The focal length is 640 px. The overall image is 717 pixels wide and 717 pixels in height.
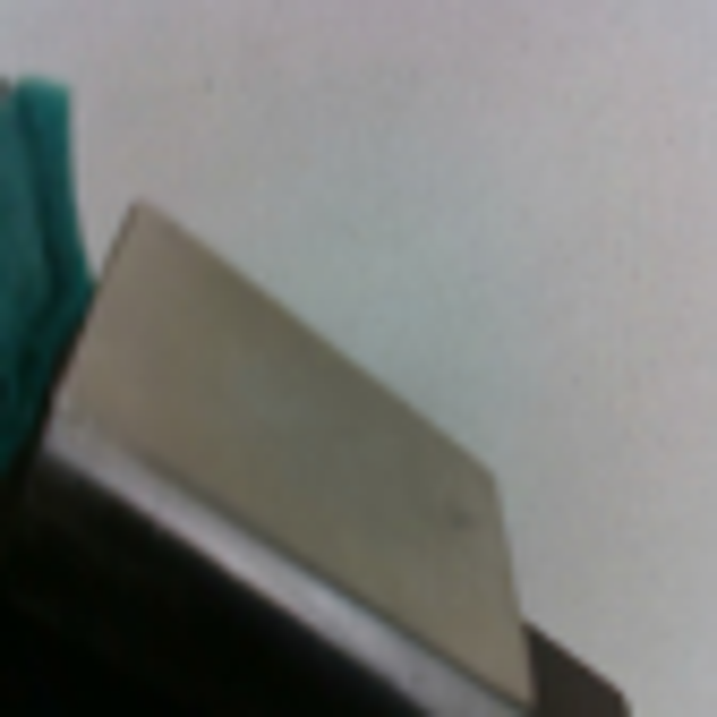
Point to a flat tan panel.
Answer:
(303, 448)

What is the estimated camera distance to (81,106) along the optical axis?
1.432 feet

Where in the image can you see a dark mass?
(174, 644)
